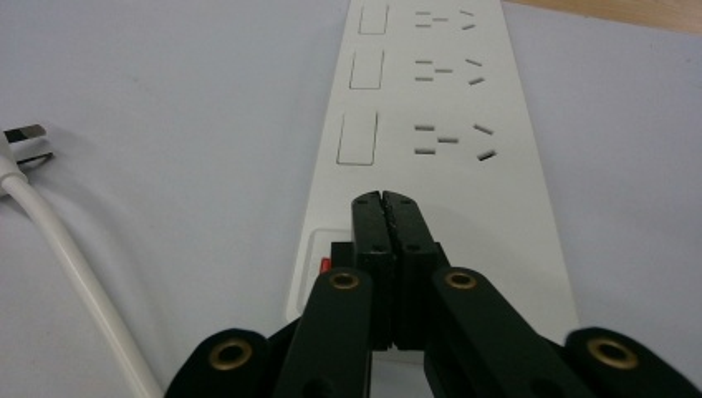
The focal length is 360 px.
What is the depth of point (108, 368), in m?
0.12
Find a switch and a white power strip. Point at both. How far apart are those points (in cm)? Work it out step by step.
Switch: at (360, 125), depth ≈ 14.8 cm
White power strip: at (427, 136), depth ≈ 14.2 cm
Offset across the image ≈ 2.7 cm
Depth offset = 14.8 - 14.2 = 0.6 cm
Total distance = sqrt(offset across the image^2 + depth offset^2) = sqrt(2.7^2 + 0.6^2) = 2.8 cm
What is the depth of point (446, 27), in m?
0.19
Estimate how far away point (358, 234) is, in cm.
8.3
